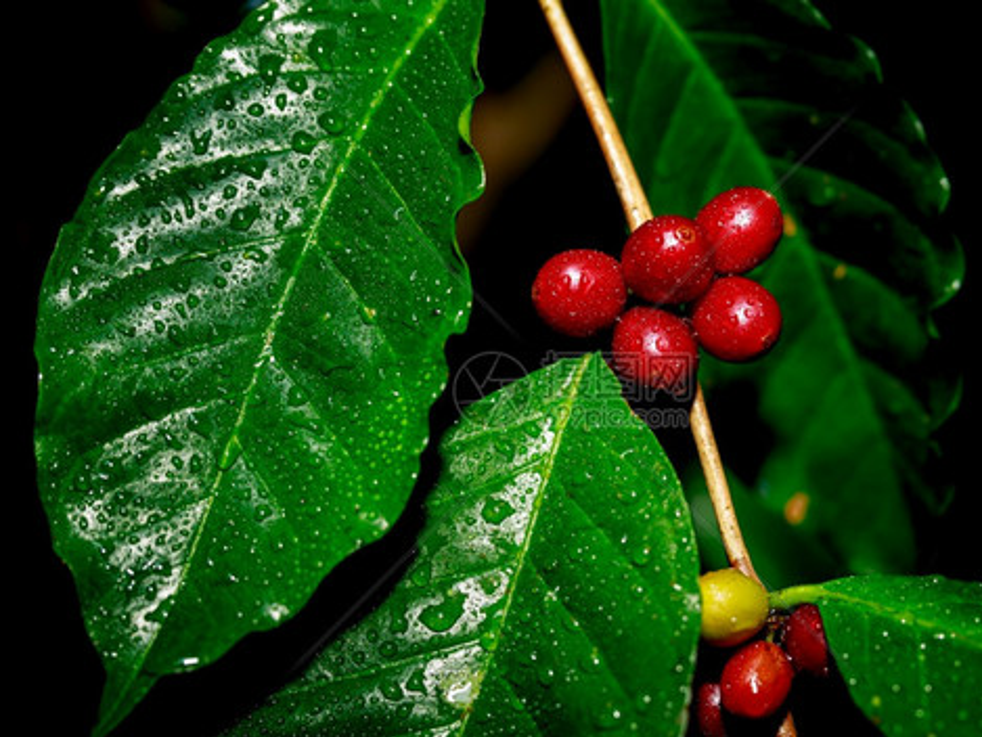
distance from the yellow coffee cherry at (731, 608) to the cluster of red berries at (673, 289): 5 cm.
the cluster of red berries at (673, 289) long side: 4 cm.
